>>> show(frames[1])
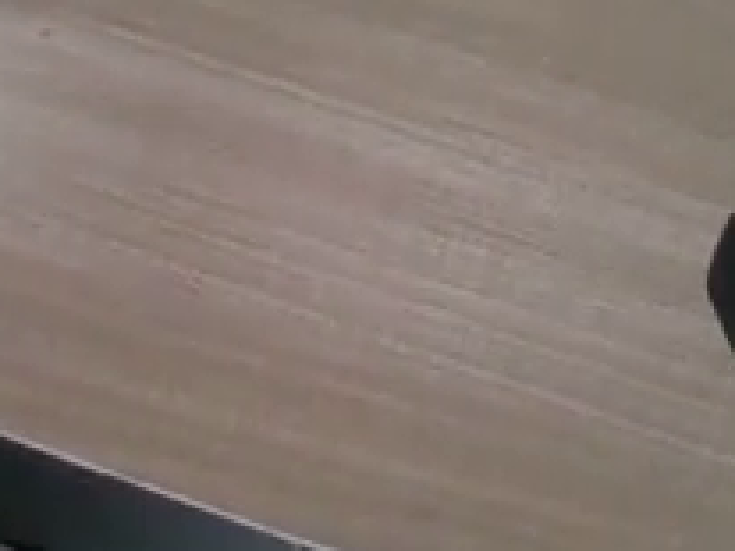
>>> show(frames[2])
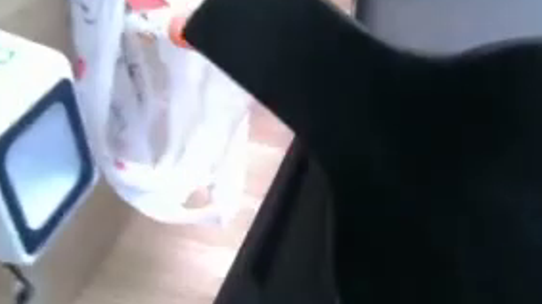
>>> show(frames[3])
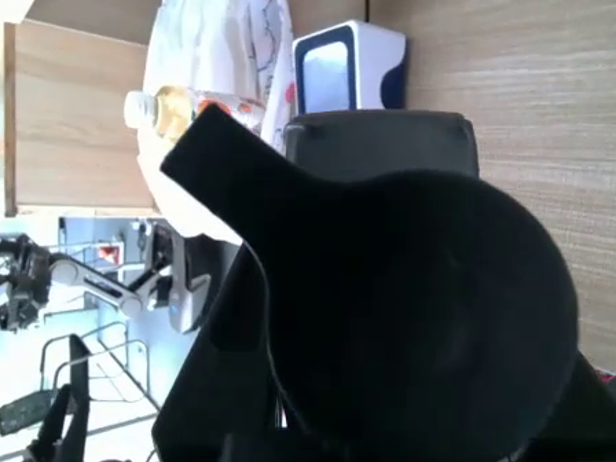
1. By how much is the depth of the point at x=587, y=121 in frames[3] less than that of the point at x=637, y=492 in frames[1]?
2.7 in.
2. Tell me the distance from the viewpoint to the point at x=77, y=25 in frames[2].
20.7 in.
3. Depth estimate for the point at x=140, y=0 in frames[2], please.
21.1 in.
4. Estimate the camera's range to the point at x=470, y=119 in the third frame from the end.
15.2 in.
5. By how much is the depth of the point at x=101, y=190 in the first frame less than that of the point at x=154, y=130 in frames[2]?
14.2 in.
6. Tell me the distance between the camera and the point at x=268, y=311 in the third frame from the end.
14.4 in.
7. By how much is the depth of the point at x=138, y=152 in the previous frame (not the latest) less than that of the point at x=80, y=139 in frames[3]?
6.4 in.
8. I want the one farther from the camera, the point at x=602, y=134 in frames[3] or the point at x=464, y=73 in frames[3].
The point at x=464, y=73 in frames[3].
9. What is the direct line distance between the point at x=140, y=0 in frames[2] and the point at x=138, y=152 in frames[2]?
8.4 in.
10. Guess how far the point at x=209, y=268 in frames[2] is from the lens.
29.6 in.
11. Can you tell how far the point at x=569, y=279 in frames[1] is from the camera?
14.8 in.
